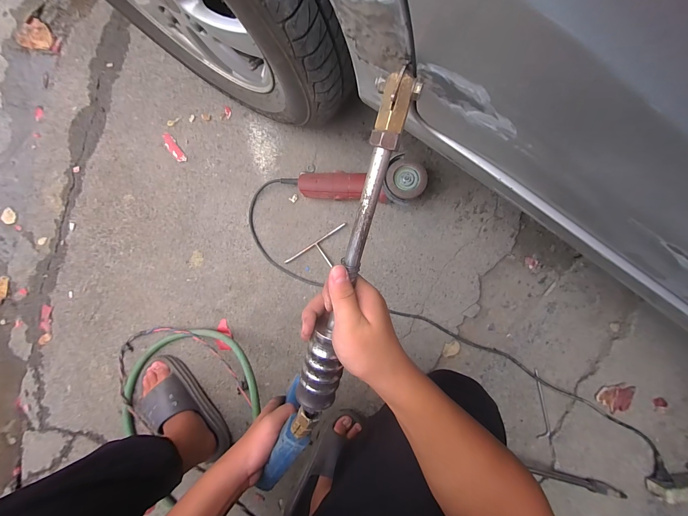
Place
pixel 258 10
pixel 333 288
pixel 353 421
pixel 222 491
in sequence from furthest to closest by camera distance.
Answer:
1. pixel 353 421
2. pixel 222 491
3. pixel 258 10
4. pixel 333 288

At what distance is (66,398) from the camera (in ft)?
2.313

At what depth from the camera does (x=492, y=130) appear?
25.7 centimetres

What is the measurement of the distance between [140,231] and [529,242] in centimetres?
98.2

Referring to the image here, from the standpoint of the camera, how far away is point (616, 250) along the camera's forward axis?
323 millimetres

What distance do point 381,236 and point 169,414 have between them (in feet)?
2.055

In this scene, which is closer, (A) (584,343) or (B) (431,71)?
(B) (431,71)

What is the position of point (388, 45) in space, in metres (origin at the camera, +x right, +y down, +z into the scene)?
(0.034, -0.161, 0.221)

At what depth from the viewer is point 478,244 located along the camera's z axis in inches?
28.70

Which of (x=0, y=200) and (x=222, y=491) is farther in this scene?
(x=0, y=200)

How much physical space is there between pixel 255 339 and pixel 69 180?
23.79 inches

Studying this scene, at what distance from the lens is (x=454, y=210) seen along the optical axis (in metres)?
0.734

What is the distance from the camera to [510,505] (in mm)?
280

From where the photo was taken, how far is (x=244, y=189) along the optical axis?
2.437 ft

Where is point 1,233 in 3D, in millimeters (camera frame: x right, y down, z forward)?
(-852, -61, 726)

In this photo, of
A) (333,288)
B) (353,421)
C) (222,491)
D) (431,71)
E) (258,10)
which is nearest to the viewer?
(431,71)

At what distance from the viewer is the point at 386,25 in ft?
0.666

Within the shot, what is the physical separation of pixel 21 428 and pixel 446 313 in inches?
42.07

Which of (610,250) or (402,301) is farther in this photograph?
(402,301)

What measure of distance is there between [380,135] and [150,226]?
72.2cm

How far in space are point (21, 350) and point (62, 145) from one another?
0.505m

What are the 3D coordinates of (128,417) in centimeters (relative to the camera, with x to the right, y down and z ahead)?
(-51.6, 38.3, 70.0)

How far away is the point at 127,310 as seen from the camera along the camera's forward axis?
0.728 meters
